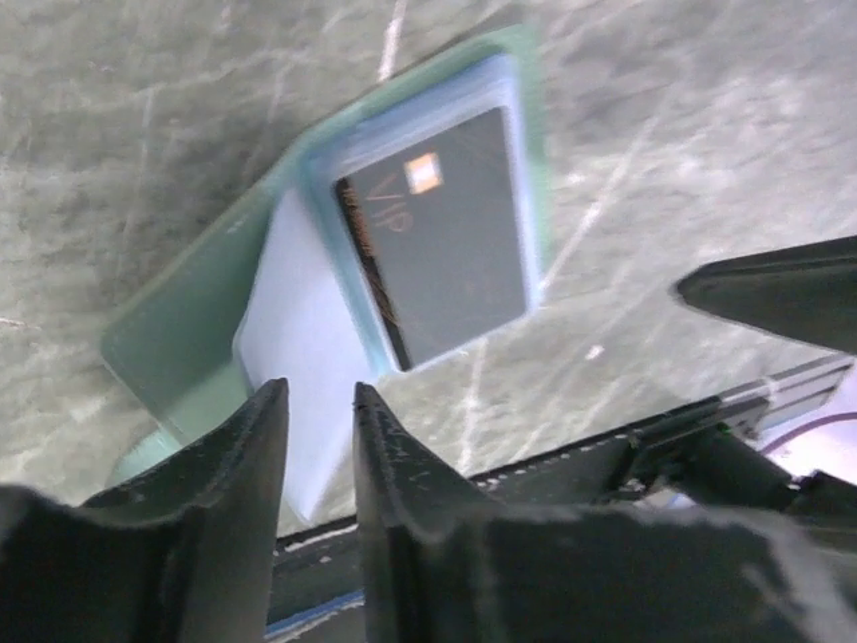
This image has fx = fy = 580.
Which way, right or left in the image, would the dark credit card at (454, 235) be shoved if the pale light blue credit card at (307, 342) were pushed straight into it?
Right.
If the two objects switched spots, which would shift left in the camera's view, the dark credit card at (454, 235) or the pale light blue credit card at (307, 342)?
The dark credit card.
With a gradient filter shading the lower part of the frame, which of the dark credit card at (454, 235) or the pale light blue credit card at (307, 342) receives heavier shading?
The pale light blue credit card.
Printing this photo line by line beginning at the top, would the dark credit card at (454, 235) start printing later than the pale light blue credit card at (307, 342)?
No.
